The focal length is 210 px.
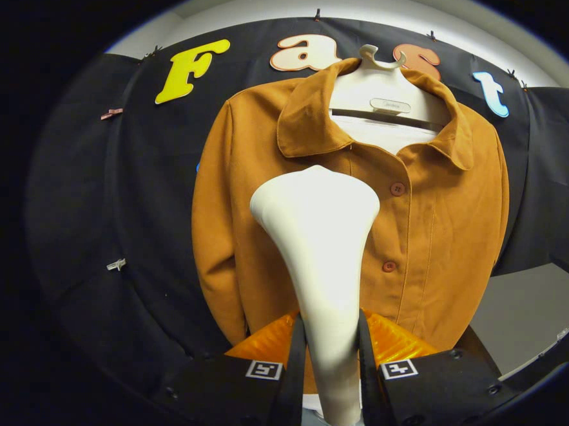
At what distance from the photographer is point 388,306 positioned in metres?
0.215

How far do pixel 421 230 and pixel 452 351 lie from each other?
17.6cm

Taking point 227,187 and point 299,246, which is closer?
point 299,246

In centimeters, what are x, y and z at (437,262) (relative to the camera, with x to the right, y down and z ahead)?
(18.0, 6.8, 19.7)

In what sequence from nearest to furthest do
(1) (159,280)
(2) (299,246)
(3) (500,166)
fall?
(2) (299,246) → (3) (500,166) → (1) (159,280)

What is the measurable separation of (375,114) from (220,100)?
566 mm

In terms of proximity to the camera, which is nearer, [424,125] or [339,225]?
[339,225]

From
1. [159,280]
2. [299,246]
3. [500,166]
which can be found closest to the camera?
[299,246]

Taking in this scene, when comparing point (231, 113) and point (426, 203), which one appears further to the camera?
point (231, 113)

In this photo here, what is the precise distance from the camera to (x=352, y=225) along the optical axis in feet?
0.418

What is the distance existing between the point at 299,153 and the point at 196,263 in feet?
0.597

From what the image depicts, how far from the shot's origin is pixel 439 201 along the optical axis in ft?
0.615

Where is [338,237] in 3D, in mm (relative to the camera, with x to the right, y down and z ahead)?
(32, 17, 123)

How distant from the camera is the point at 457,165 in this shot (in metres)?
0.161

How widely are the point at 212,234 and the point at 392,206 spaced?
0.639 ft

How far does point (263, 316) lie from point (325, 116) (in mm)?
256

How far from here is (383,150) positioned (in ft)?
0.566

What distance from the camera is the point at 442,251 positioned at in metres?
0.194

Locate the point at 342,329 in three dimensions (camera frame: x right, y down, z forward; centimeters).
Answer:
(3.0, 7.8, 10.1)

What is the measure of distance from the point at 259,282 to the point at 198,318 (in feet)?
2.757

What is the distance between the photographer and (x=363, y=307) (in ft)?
0.732

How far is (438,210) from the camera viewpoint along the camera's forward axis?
189 millimetres

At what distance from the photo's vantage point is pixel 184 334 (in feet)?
2.625
